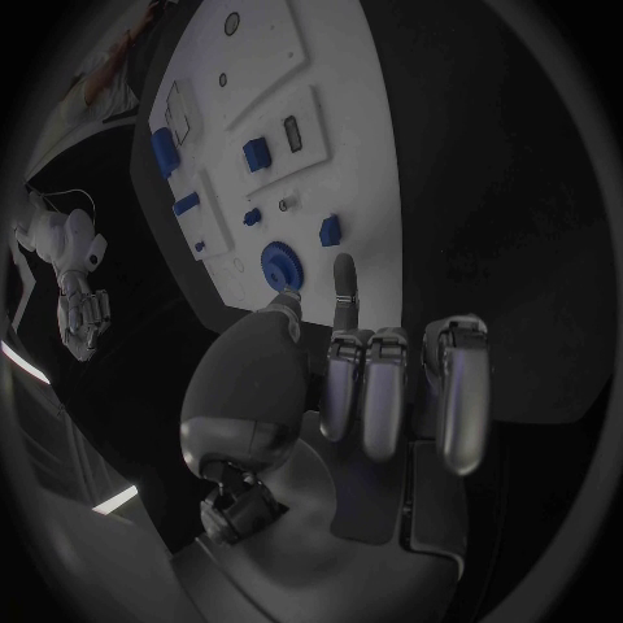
Tell me if pixel x=190, y=262 is beyond 6 inches from the camera. (yes/no)

yes

Is it the case that pixel x=162, y=300 is closer to the camera than pixel x=391, y=190? (yes/no)

no

How far off is pixel x=303, y=226 from whoever took this picture (inches)?

6.9 inches

What depth does the camera see pixel x=304, y=156 at (inches)?

4.9 inches

the camera and pixel x=287, y=117 less than 10 inches apart? (yes/no)

yes

Judge whether pixel x=166, y=248 lies more than 9 inches away from the camera. (yes/no)

yes

How far apart are pixel x=190, y=262 and pixel x=162, y=300 in real space, point to point (inches)?

37.6 inches

